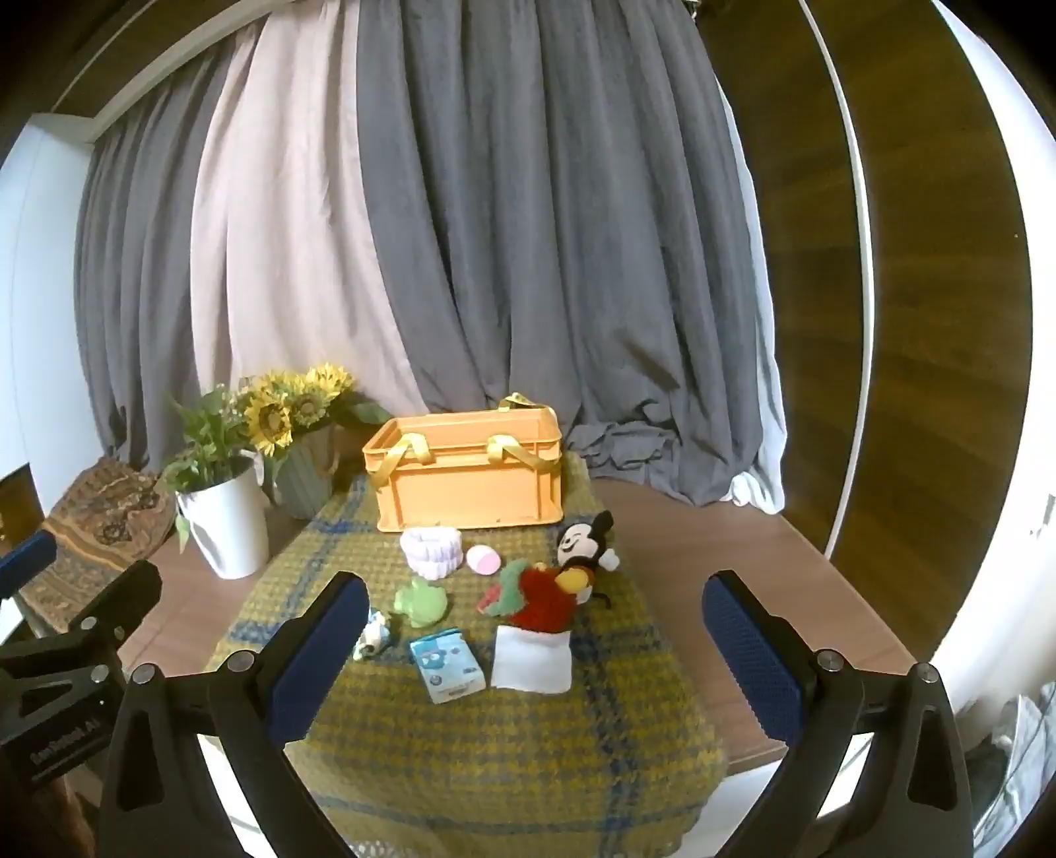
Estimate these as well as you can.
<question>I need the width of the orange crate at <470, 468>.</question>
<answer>Maybe 27.4 cm.</answer>
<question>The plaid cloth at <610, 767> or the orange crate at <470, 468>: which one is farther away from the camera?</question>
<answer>The orange crate, by depth.</answer>
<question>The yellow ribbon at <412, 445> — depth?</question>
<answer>I'd estimate 54.3 cm.</answer>
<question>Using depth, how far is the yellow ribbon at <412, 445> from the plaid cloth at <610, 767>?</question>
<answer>That's roughly 45.5 cm.</answer>
